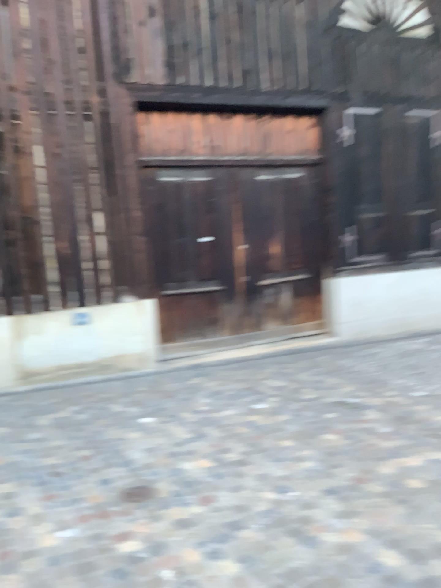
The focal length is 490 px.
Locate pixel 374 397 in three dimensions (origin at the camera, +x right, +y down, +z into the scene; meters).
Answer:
(1.29, 0.92, 4.13)

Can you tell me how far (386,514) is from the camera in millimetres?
2441

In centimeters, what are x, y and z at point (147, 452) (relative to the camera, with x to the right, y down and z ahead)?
(-48, 109, 328)

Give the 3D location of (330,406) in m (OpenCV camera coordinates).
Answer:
(0.89, 0.95, 3.97)

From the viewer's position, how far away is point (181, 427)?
369cm

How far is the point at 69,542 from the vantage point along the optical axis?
7.72 feet

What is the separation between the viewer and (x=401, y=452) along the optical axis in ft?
10.1

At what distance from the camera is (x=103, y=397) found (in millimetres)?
4488

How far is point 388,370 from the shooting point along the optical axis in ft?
16.2

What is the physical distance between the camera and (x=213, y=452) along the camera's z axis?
323 centimetres

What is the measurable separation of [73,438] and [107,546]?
1.36 metres

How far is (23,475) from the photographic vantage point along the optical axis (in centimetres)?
302

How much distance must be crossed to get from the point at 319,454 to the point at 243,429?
659 millimetres

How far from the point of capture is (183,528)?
7.95 feet

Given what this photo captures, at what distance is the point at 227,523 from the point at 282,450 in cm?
86
